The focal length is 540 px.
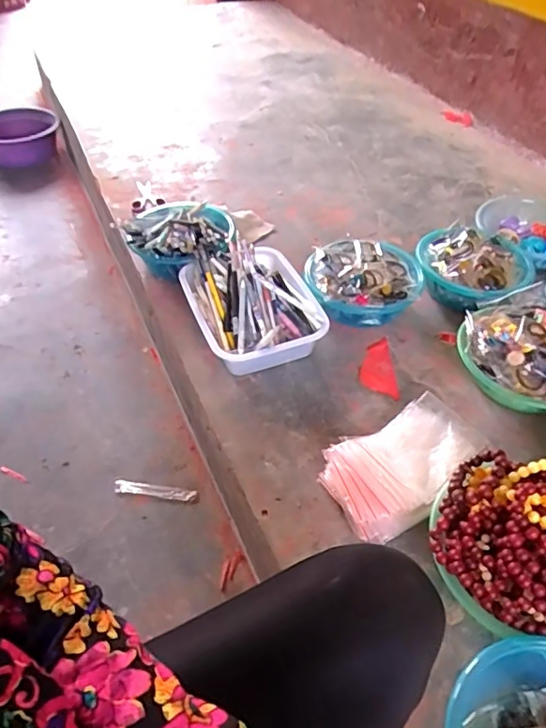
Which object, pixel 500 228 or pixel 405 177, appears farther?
pixel 405 177

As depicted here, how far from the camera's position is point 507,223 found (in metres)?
1.23

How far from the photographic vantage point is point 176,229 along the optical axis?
1074 mm

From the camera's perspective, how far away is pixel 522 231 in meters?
1.22

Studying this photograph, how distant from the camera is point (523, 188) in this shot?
1458 mm

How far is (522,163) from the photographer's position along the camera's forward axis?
152.5 cm

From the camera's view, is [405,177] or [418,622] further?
[405,177]

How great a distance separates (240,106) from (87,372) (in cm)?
103.5

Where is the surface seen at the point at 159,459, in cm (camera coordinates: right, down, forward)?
(-21.9, 18.5, 105.0)

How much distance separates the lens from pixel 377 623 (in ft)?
1.47

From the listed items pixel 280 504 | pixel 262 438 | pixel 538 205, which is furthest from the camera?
pixel 538 205

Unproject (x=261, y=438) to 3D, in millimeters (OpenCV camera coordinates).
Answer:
(-19, 119, 866)

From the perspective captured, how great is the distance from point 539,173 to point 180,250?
1078mm

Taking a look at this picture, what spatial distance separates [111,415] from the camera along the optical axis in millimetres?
1146

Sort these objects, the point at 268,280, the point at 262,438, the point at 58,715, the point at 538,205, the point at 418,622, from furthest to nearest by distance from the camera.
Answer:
the point at 538,205
the point at 268,280
the point at 262,438
the point at 418,622
the point at 58,715

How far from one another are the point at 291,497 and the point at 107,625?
0.47m

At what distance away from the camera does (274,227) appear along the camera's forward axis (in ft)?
4.16

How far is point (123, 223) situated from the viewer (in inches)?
42.85

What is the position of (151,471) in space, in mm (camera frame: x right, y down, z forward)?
(-231, 204, 1030)

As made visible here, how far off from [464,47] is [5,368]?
158.1 cm

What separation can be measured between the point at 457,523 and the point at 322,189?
0.99m

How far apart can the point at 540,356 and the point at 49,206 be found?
1.52 m

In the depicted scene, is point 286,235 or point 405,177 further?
point 405,177
